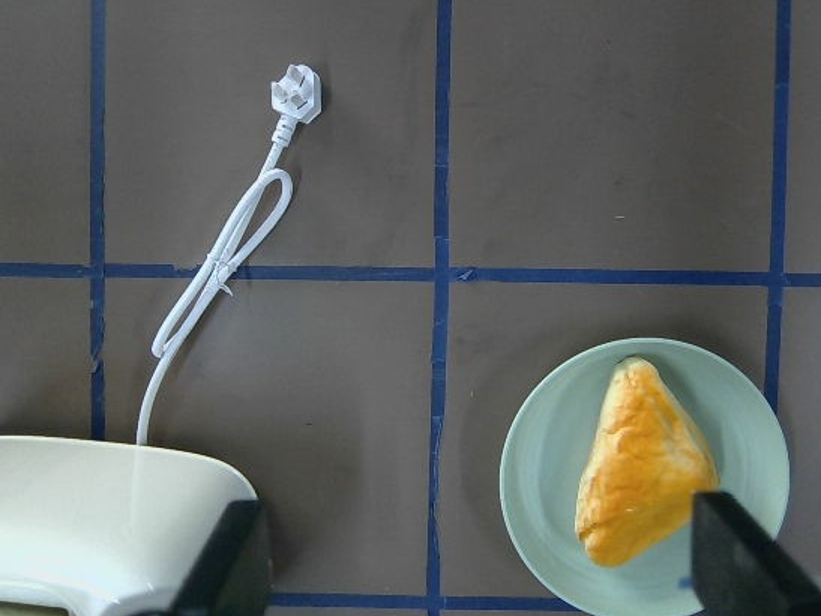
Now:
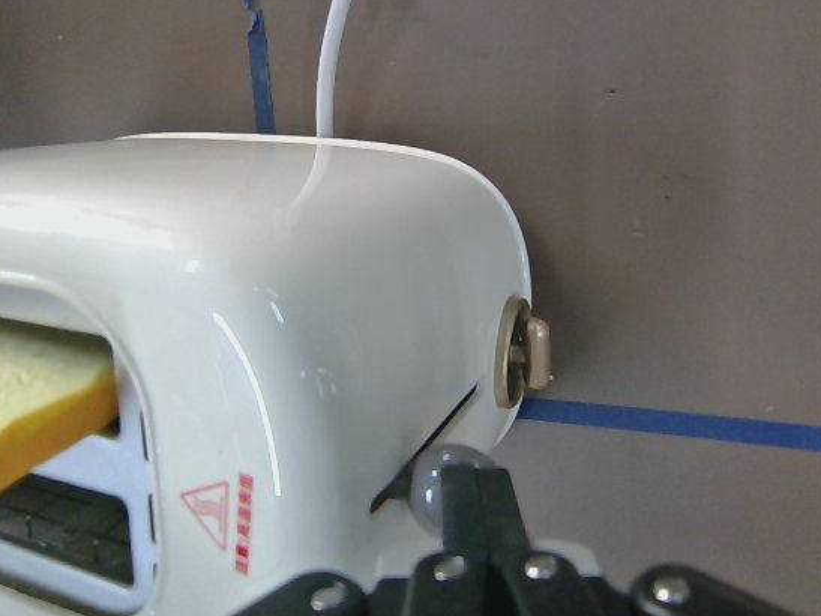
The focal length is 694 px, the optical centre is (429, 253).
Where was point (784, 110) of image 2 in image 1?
[388, 440]
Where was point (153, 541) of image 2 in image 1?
out of view
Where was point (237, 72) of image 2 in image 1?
[80, 395]
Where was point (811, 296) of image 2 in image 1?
[403, 529]
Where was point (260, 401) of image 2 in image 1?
out of view
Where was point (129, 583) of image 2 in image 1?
out of view
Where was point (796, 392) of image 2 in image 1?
[398, 579]
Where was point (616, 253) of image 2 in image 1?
[309, 508]
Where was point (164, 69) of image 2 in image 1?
[24, 388]
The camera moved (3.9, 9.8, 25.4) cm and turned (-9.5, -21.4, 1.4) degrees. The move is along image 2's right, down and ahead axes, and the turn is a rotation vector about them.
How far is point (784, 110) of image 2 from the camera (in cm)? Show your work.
Match in image 1: (388, 440)
Lens distortion: small
Without the rotation = (388, 440) rotated by (9.5, 21.4, -1.4) degrees = (656, 323)
Shift in y = 323 - 110 = 213 px
Pixels from centre = 323 - 253 = 70 px
Depth = (focal length · move down - pixels from centre · move ahead) / shift = (694 · 9.8 - 70 · 25.4) / 213 = (6801.2 - 1778) / 213 = 5023.2 / 213 = 23.6 cm
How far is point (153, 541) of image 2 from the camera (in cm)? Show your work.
Match in image 1: out of view, so can't triangulate
Depth by eye ≈ 16.7 cm
